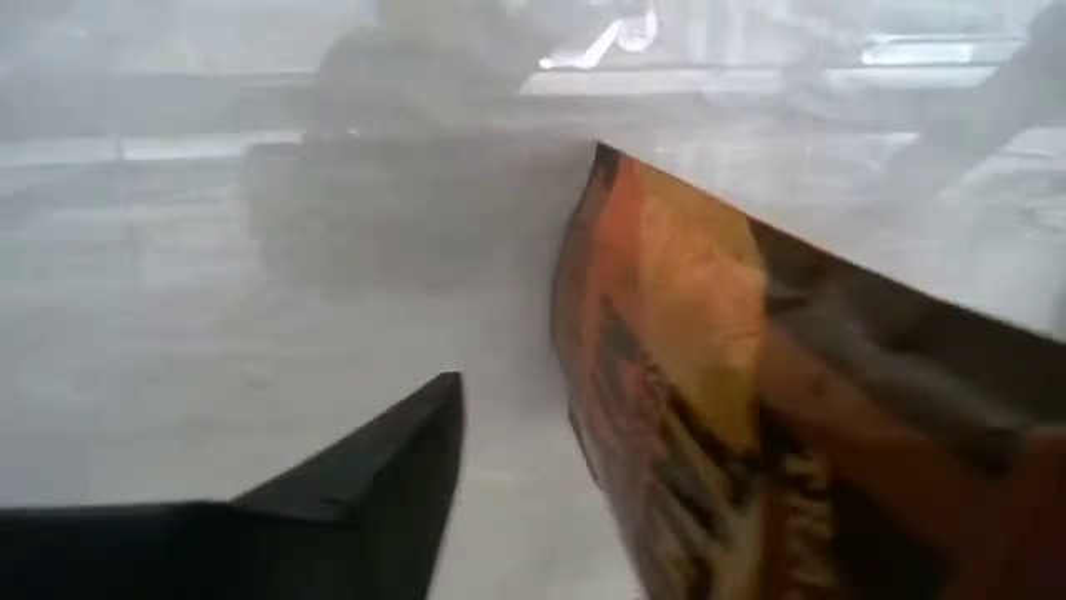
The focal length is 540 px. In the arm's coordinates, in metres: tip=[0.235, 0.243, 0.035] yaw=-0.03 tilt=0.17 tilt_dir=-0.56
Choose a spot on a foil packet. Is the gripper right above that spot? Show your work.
Foil packet: at (752, 415)
Where the gripper would land: (591, 394)
Error right in the image ≈ 0.006 m
Error up in the image ≈ 0.027 m, after correcting for the viewing angle (in raw pixels, the point is below the landing spot)
Image right, in the arm's axes = (cos(yaw), sin(yaw)) = (cos(-0.03), sin(-0.03)) = (1.000, -0.030)
Image up, in the arm's axes = (-sin(yaw), cos(yaw)) = (0.030, 1.000)
Move = error right × image right + error up × image up = 0.006 × (1.000, -0.030) + 0.027 × (0.030, 1.000) = (0.007, 0.027) m
Target = tip + move = (0.235, 0.243) + (0.007, 0.027) = (0.242, 0.270) m
Distance to move = √(0.007² + 0.027²) = 0.028 m
Lined up (within 0.02 m)? 0.028 ≥ 0.02, so no
